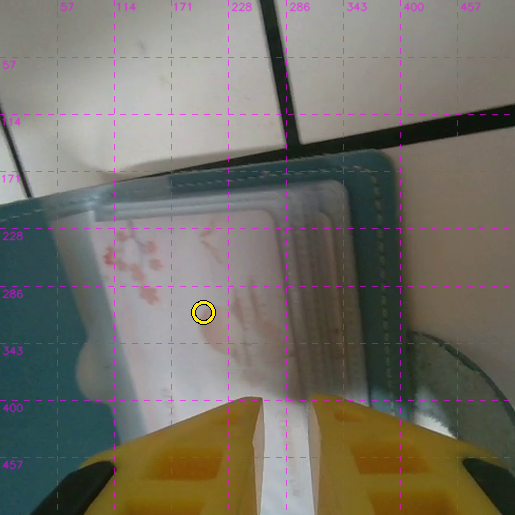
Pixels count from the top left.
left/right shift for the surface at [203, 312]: 2cm to the left
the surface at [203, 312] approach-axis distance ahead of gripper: 2cm
